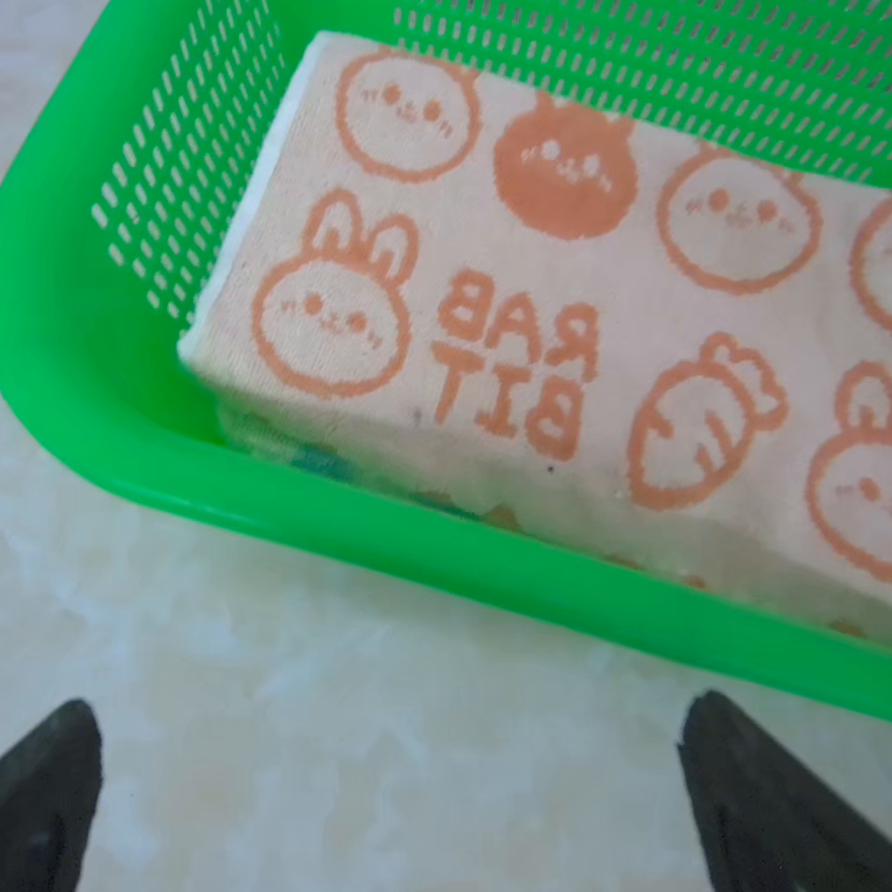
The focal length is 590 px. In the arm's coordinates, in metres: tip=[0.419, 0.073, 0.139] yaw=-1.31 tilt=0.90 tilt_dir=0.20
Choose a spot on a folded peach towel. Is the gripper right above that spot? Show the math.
Folded peach towel: pixel (646, 339)
Spot straight below the gripper: (354, 704)
Gap right in the picture ≈ 0.090 m
Gap up in the picture ≈ 0.100 m
Picture right, in the arm's axes = (cos(yaw), sin(yaw)) = (cos(-1.31), sin(-1.31)) = (0.258, -0.966)
Picture up, in the arm's axes = (-sin(yaw), cos(yaw)) = (0.966, 0.258)
Move = gap right × picture right + gap up × picture up = 0.090 × (0.258, -0.966) + 0.100 × (0.966, 0.258) = (0.120, -0.061) m
New position = tip + move = (0.419, 0.073) + (0.120, -0.061) = (0.539, 0.012) m
Length of the move = √(0.120² + (-0.061)²) = 0.135 m
Lined up (within 0.02 m)? 0.135 ≥ 0.02, so no
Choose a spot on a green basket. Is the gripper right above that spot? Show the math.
Green basket: pixel (25, 339)
Spot straight below the gripper: (354, 704)
Gap right in the picture ≈ -0.084 m
Gap up in the picture ≈ 0.077 m
Picture right, in the arm's axes = (cos(yaw), sin(yaw)) = (cos(-1.31), sin(-1.31)) = (0.258, -0.966)
Picture up, in the arm's axes = (-sin(yaw), cos(yaw)) = (0.966, 0.258)
Move = gap right × picture right + gap up × picture up = -0.084 × (0.258, -0.966) + 0.077 × (0.966, 0.258) = (0.053, 0.101) m
New position = tip + move = (0.419, 0.073) + (0.053, 0.101) = (0.472, 0.174) m
Length of the move = √(0.053² + 0.101²) = 0.114 m
Lined up (within 0.02 m)? 0.114 ≥ 0.02, so no
